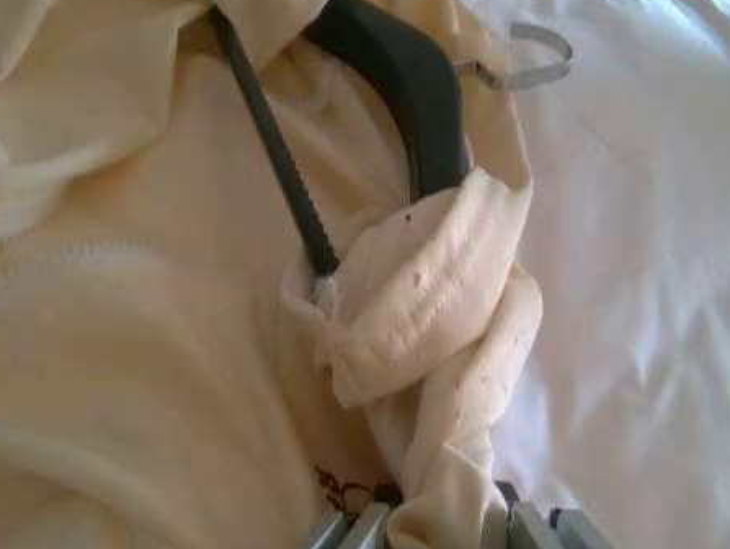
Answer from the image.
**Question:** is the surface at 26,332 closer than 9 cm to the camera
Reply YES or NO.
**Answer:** NO

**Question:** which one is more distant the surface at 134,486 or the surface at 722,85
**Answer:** the surface at 722,85

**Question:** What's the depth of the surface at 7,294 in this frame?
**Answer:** 21.3 cm

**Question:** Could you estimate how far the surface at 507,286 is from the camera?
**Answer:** 21.8 cm

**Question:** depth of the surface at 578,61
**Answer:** 48.4 cm

